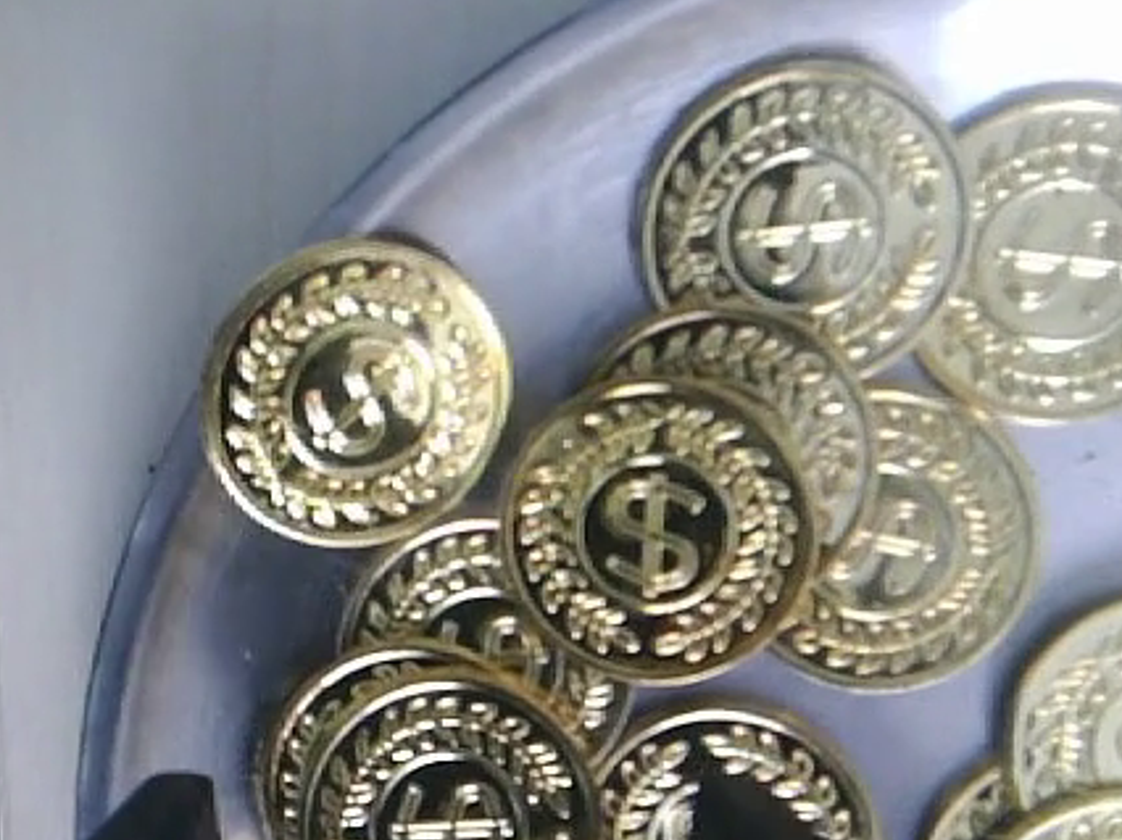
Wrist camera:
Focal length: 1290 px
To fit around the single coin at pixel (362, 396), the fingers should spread 3.4 cm.
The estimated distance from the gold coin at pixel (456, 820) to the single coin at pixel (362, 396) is 4.9 cm.
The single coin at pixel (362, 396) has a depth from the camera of 14.1 cm.
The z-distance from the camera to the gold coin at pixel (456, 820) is 14.7 cm.
